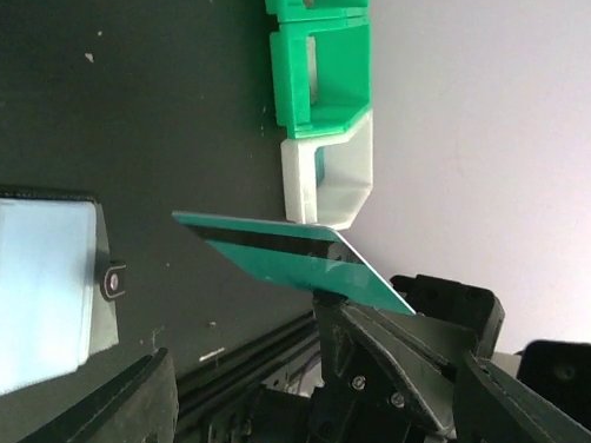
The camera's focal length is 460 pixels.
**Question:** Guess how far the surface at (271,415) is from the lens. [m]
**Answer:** Roughly 0.484 meters.

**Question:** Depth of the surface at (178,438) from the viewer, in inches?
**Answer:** The surface at (178,438) sits about 15.4 inches away.

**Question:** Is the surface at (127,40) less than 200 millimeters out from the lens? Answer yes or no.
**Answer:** no

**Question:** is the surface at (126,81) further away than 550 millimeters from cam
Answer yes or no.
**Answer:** no

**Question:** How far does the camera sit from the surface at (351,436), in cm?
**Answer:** Around 22.2 centimeters.

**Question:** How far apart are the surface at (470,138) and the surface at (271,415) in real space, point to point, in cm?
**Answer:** Straight line: 52.2 centimeters.

